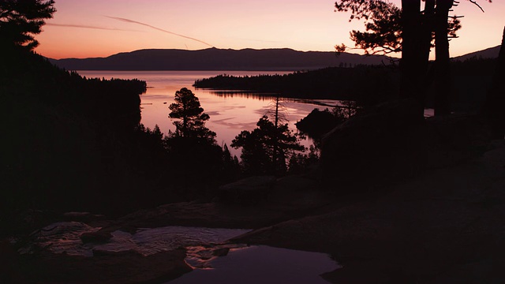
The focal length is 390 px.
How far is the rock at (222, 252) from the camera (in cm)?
632.4
